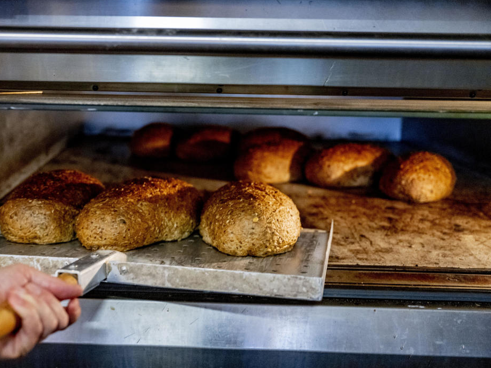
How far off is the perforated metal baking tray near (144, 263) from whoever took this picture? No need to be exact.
742 millimeters.

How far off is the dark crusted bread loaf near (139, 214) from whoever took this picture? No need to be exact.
819 millimeters.

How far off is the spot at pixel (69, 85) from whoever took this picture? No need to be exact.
806 millimeters.

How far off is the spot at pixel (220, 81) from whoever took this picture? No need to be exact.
785 millimeters.

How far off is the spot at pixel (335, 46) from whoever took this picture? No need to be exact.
608 millimeters.

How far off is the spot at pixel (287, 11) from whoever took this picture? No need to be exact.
753 millimeters.

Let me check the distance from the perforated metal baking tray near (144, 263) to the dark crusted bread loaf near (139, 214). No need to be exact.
91 millimeters.

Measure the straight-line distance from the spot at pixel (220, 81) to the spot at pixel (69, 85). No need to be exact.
167 millimeters.

